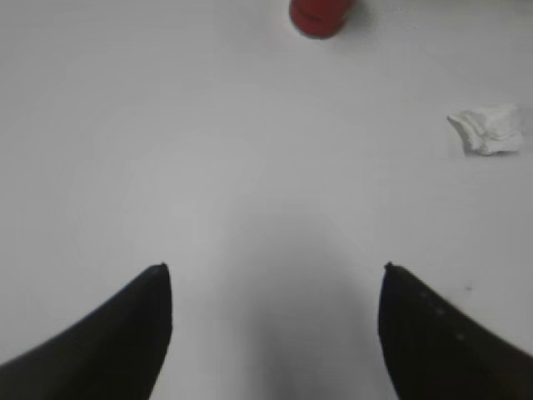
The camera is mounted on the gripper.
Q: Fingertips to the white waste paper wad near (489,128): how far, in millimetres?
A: Approximately 310 mm
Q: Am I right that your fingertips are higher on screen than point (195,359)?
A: Yes
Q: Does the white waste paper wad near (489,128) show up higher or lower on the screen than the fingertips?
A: Higher
